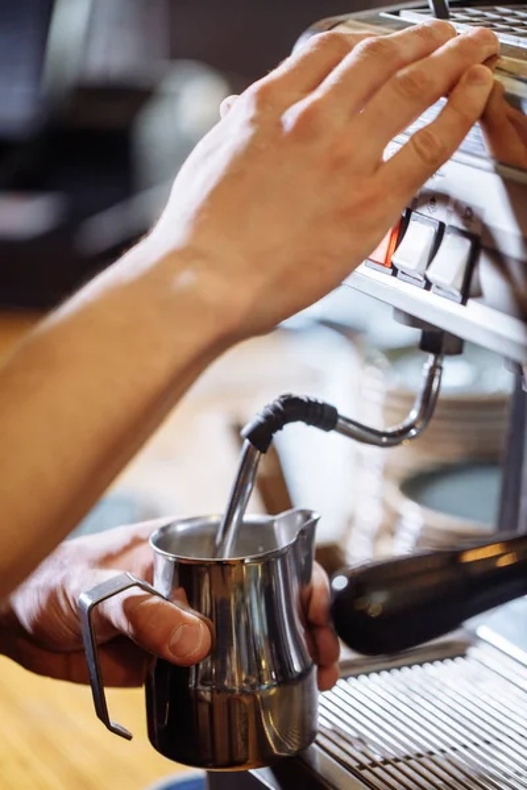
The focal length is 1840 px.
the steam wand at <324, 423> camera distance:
0.896 m.
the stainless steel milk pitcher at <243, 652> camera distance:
0.850 m.
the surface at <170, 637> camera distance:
0.834 m.
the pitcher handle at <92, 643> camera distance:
0.843 m.
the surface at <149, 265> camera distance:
0.767 m.
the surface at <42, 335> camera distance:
0.770 m.
